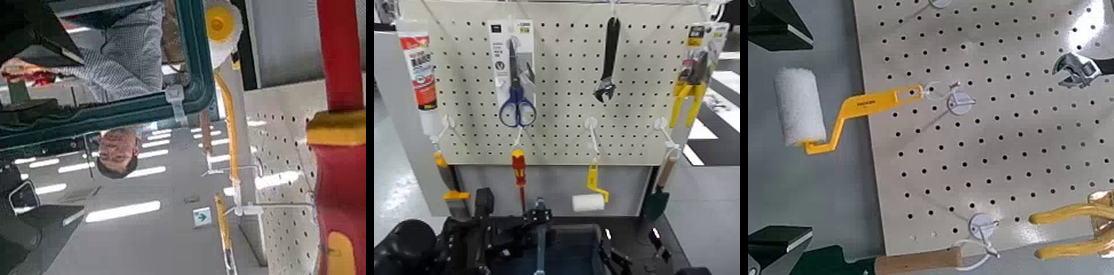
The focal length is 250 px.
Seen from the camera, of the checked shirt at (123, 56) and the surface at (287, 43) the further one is the checked shirt at (123, 56).
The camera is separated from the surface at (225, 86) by 0.24 m.
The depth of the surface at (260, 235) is 2.34 m.
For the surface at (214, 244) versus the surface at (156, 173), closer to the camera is the surface at (214, 244).
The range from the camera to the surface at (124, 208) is 3.77 m.
